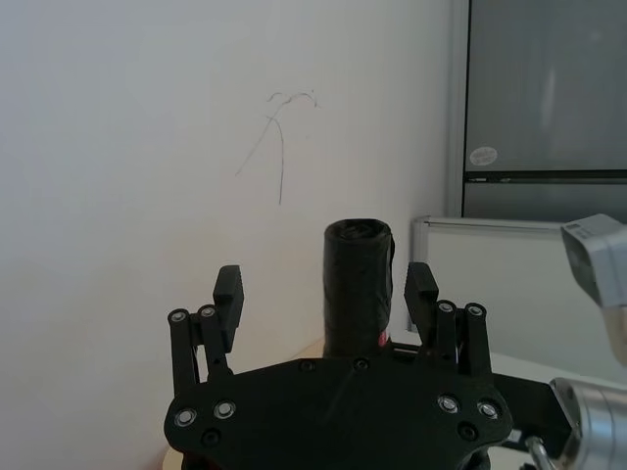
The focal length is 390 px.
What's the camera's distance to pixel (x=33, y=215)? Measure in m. Pixel (x=33, y=215) sits about 0.273 metres away.
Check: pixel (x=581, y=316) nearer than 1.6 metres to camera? Yes
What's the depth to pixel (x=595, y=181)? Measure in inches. I'd estimate 38.9 inches.
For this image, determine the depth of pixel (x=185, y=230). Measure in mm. Maybe 390 millimetres.
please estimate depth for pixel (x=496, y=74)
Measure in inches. Around 41.4 inches.
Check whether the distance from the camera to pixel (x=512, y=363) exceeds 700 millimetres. Yes
